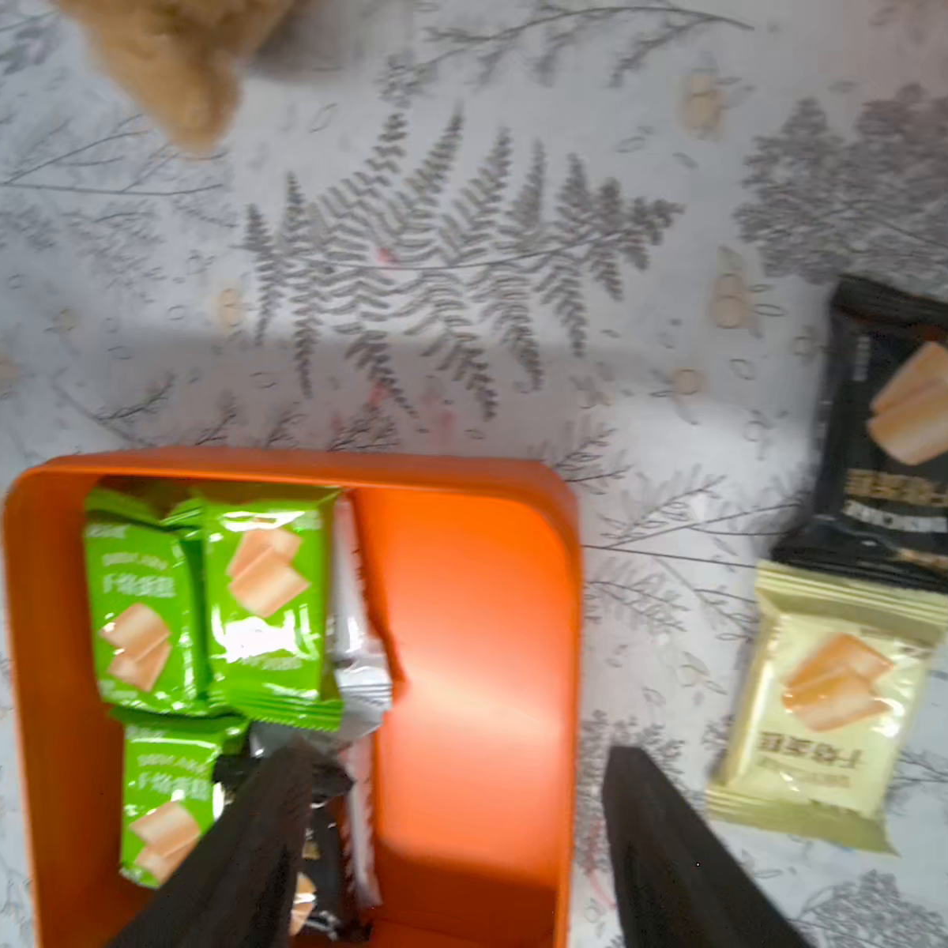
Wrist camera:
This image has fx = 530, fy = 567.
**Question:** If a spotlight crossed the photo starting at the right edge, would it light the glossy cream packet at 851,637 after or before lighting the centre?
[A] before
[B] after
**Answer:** A

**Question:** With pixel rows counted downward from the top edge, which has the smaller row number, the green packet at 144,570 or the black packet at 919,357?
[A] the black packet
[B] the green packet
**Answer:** A

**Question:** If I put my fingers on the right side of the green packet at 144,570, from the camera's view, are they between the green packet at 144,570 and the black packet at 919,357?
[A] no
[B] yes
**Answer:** B

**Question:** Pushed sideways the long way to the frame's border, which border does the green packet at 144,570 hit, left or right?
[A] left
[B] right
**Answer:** B

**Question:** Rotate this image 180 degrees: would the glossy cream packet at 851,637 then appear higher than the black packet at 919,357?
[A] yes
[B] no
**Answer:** A

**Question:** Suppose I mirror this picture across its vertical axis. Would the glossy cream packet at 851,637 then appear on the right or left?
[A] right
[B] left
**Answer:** B

